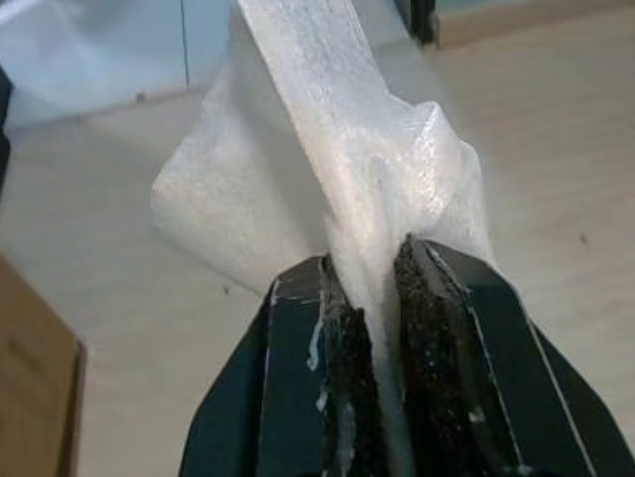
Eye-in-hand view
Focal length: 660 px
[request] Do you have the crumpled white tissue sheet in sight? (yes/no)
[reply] Yes.
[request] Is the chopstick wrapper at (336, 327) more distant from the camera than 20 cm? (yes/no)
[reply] Chopstick wrapper not found.
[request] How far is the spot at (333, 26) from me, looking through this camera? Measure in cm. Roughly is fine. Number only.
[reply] 11
